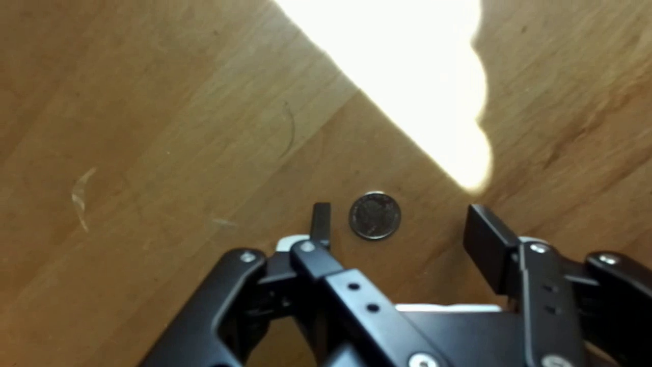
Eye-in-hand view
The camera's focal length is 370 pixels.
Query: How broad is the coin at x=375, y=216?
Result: 24 millimeters
